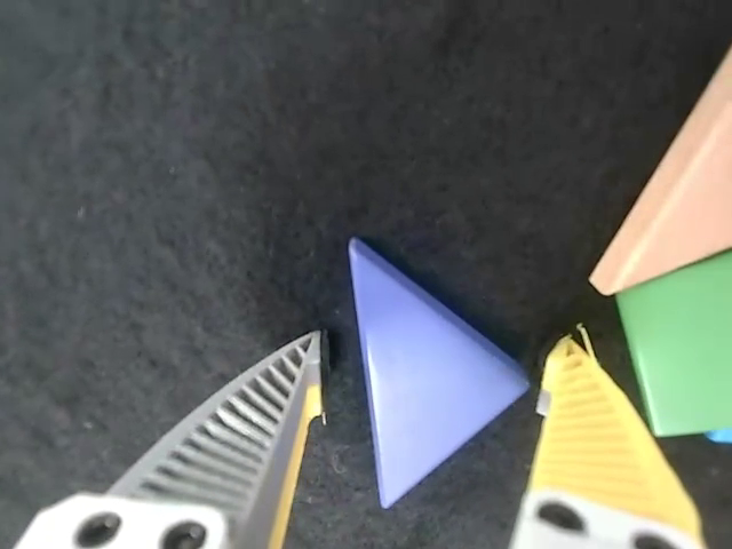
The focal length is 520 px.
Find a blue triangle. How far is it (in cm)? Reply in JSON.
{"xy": [438, 380], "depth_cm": 11.1}
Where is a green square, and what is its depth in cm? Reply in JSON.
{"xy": [677, 315], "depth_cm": 9.9}
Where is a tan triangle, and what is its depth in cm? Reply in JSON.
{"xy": [677, 225], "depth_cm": 9.3}
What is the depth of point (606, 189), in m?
0.098
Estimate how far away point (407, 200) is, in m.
0.099
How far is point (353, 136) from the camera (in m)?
0.095
